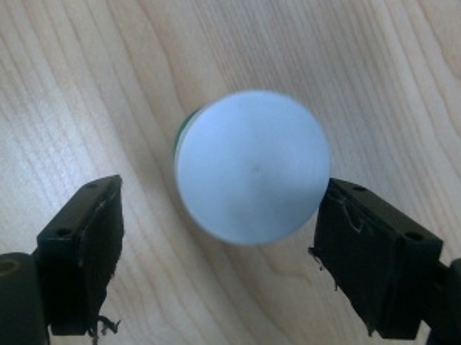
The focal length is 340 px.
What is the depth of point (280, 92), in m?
0.14
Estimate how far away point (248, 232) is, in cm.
9.0
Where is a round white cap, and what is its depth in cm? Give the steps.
Location: (251, 147)
Endpoints: (175, 168), (328, 168)
Apparent size = 328 − 175 = 153 px
Actual size ≈ 4.0 cm
Distance = focal length × actual size ÷ apparent size = 340 × 4.0 ÷ 153 = 8.9 cm
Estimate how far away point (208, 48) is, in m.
0.13
